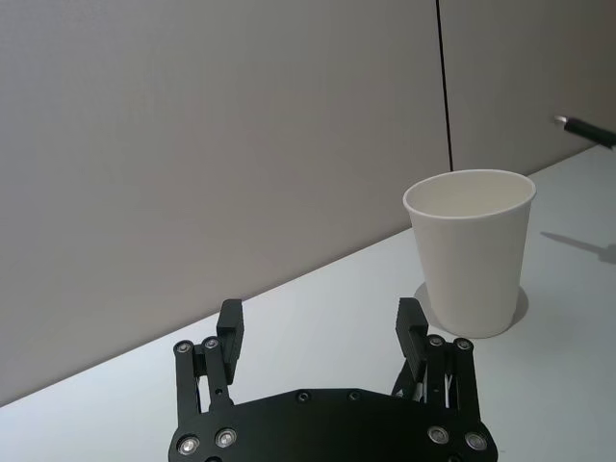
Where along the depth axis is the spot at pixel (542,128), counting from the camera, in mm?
roughly 536 mm
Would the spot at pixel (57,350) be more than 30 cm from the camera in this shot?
yes
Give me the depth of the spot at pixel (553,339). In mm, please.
roughly 277 mm
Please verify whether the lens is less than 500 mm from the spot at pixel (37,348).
yes
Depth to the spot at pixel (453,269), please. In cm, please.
roughly 26.6 cm
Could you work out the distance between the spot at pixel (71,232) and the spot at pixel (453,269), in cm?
roughly 32.1 cm
